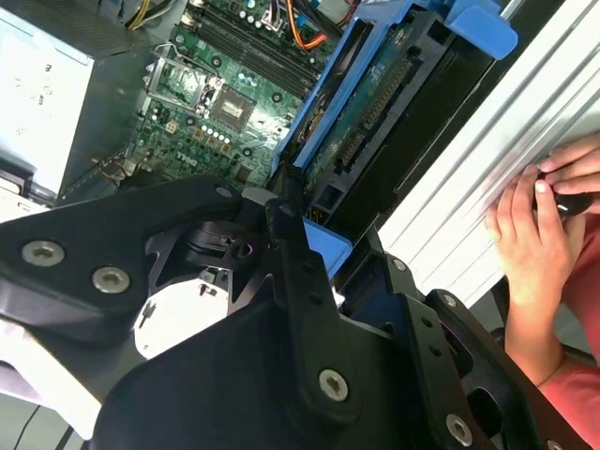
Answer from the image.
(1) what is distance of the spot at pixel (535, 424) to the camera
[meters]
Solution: 0.081 m
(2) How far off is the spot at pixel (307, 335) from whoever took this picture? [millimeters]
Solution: 70 mm
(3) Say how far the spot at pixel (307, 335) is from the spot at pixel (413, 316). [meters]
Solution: 0.035 m
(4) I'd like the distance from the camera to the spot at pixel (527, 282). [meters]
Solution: 0.501 m
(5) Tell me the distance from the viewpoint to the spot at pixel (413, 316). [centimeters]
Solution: 9.2 cm
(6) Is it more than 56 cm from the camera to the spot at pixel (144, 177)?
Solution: no
